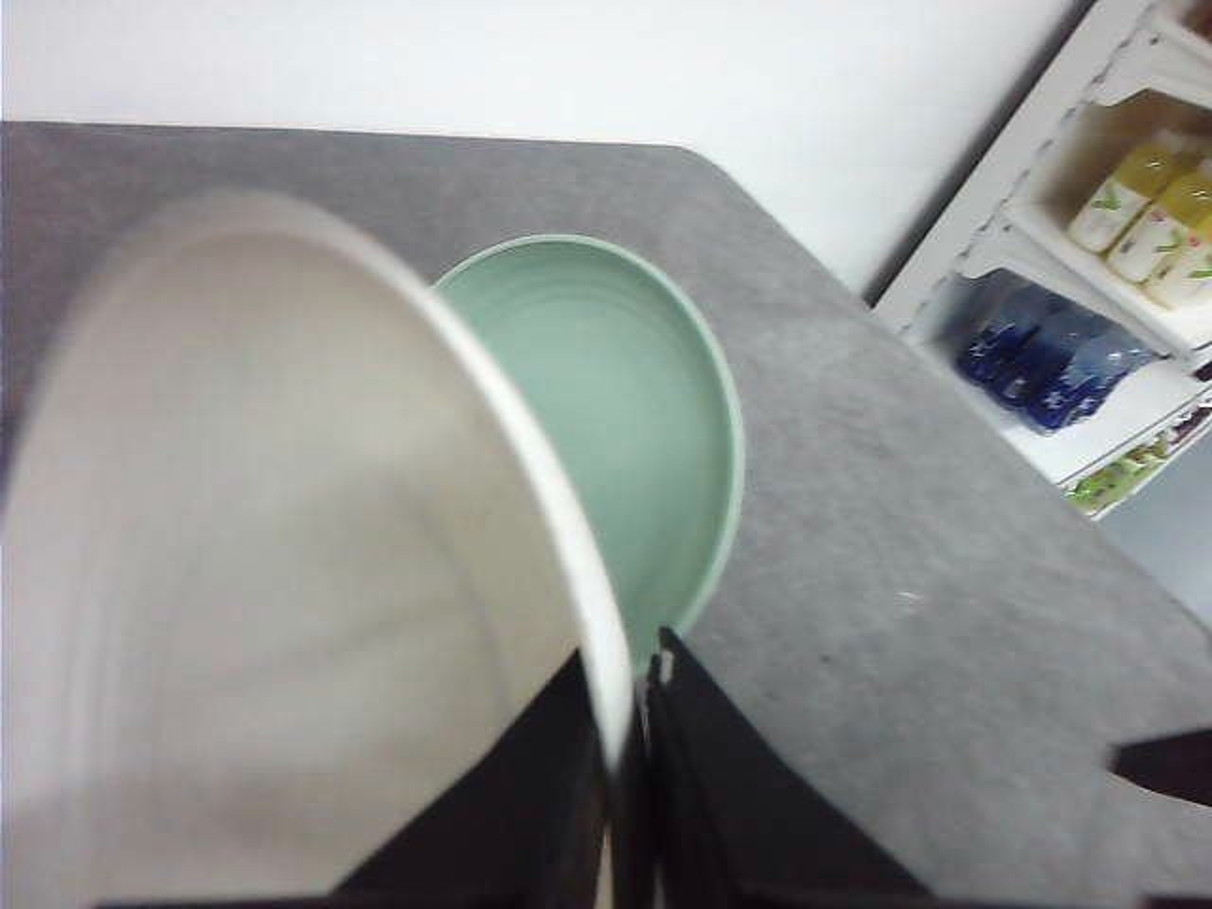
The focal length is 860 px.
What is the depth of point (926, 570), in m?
0.602
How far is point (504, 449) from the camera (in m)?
0.152
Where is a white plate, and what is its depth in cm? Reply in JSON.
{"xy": [300, 559], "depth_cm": 18.0}
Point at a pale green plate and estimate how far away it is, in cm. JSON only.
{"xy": [608, 351], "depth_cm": 37.0}
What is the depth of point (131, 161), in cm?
54.3
